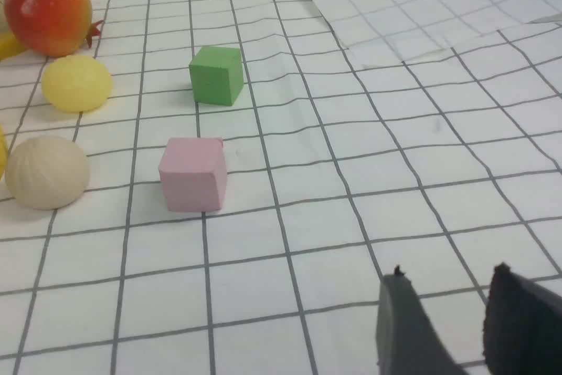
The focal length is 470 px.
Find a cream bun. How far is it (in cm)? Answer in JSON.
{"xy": [46, 171], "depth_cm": 29.3}
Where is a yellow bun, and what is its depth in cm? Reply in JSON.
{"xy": [76, 83], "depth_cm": 37.6}
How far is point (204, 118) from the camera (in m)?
0.380
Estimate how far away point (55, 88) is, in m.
0.377
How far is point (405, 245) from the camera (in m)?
0.272
